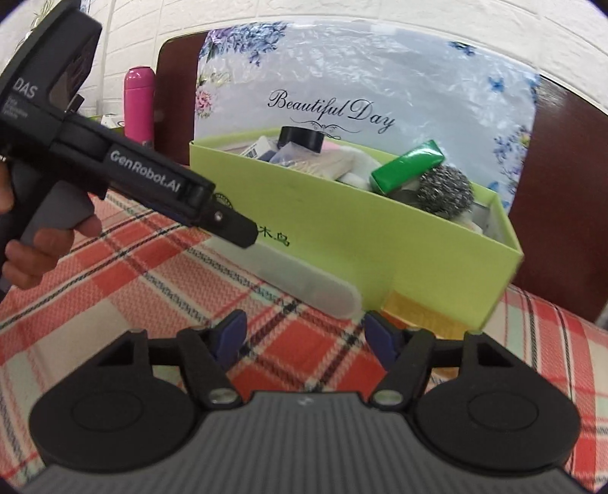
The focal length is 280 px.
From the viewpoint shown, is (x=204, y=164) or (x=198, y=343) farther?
(x=204, y=164)

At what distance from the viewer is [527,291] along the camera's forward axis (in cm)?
26.7

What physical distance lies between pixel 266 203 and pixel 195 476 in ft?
0.64

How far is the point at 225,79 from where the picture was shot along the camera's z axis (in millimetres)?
366

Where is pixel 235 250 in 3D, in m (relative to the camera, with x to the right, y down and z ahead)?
(-0.060, 0.004, 0.240)

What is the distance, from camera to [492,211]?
233mm

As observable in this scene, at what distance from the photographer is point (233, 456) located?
0.126ft

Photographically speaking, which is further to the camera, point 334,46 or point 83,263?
point 334,46

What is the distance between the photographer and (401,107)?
0.28 metres

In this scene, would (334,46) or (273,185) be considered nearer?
(273,185)

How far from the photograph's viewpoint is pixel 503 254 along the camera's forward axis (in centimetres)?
13.5

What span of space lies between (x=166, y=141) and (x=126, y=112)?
0.11 m

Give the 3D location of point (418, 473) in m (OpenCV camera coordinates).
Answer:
(0.019, 0.039, 0.033)

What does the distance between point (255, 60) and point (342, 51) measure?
0.428 ft

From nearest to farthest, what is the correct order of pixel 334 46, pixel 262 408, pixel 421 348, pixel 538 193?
pixel 262 408
pixel 421 348
pixel 538 193
pixel 334 46

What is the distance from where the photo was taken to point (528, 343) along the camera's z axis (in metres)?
0.18

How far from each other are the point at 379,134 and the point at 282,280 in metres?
0.20

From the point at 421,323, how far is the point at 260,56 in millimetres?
379

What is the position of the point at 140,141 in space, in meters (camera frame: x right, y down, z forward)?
(-0.323, -0.206, 0.461)

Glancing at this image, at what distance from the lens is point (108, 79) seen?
584mm

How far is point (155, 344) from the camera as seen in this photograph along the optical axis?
79mm

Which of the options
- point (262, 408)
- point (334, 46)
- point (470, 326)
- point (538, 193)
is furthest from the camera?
point (334, 46)

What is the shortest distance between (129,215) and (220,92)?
0.779 feet
